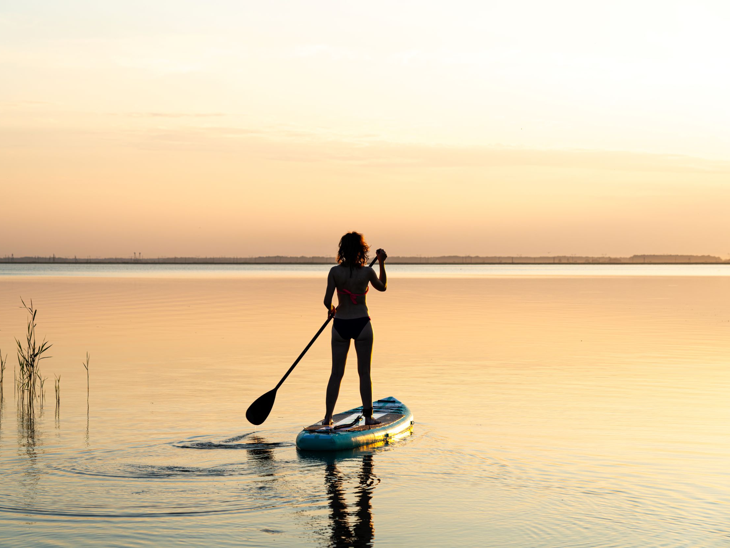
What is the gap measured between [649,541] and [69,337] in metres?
20.2

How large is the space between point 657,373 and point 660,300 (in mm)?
29287

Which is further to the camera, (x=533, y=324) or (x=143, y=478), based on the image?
(x=533, y=324)

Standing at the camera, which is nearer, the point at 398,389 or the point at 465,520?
the point at 465,520

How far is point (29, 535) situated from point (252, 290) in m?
51.8

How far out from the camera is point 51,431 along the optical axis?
1164 centimetres

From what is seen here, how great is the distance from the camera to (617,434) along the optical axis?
11.5 m

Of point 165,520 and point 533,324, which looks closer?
point 165,520

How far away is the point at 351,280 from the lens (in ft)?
35.4

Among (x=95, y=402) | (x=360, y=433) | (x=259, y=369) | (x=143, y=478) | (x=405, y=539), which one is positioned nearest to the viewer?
(x=405, y=539)

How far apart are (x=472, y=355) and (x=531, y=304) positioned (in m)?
21.8

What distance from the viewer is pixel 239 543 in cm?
698

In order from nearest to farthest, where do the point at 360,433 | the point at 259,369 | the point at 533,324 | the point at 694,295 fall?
1. the point at 360,433
2. the point at 259,369
3. the point at 533,324
4. the point at 694,295

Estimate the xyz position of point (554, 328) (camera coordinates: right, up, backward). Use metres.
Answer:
(6.25, -1.81, -27.91)

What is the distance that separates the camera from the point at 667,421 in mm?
12561

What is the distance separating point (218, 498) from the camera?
8.29 meters

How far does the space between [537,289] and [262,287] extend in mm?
20737

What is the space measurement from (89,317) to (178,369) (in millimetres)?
14580

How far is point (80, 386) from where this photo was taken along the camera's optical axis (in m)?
15.8

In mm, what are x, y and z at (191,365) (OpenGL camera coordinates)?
(-3884, -2040, -18754)

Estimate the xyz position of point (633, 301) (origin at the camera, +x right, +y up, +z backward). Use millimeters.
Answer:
(13994, -1432, -44163)

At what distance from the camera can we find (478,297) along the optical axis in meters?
49.6

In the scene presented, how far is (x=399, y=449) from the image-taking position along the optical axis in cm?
1068
